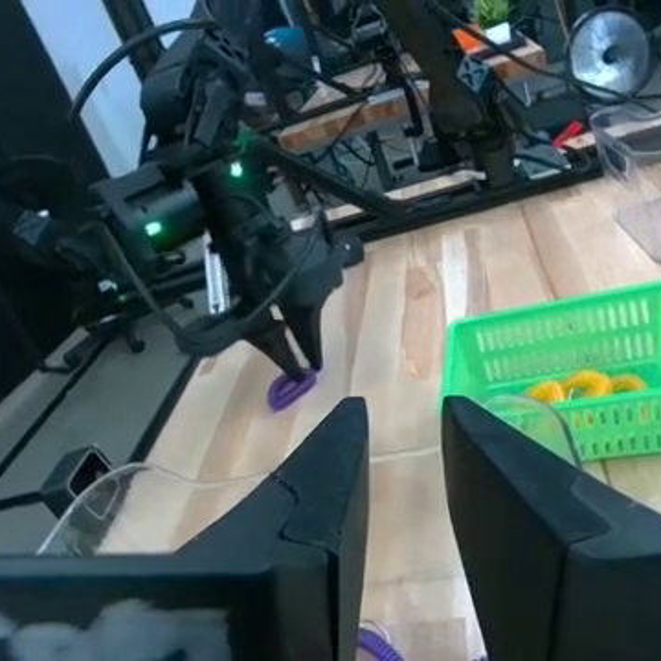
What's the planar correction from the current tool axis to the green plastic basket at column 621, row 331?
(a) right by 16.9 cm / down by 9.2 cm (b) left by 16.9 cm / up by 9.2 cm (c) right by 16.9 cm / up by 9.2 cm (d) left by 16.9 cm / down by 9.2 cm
a
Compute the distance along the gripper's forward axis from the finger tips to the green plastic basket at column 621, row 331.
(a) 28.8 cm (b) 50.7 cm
a
